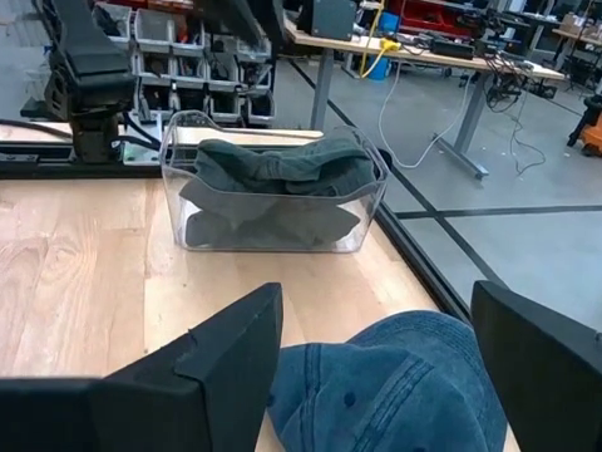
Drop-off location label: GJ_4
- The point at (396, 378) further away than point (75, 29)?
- No.
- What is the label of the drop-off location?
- The drop-off location label is GJ_4.
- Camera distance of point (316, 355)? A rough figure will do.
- Around 30 centimeters.
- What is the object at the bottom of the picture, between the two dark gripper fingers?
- It is a blue denim-like cap.
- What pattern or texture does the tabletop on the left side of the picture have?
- Light wood grain in planks
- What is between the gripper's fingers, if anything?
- A blue fabric cap
